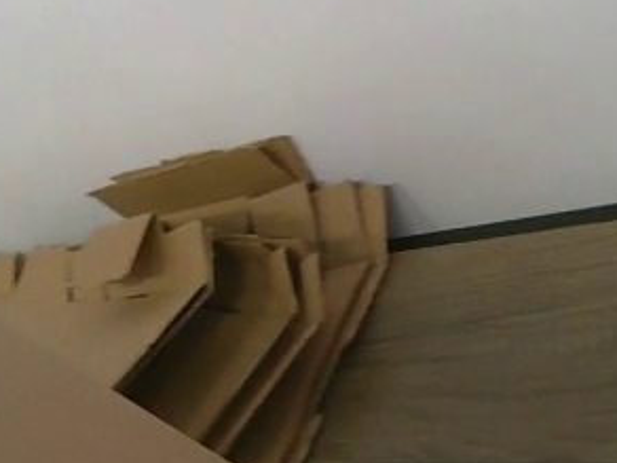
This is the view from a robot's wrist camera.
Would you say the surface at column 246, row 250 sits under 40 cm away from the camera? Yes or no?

no

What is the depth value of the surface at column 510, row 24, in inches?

around 18.1 in

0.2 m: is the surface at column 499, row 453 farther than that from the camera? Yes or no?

yes

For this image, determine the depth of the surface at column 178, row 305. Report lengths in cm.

around 50.3 cm

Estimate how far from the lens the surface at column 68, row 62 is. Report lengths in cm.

around 60.6 cm

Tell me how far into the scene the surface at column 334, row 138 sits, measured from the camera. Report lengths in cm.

around 56.5 cm

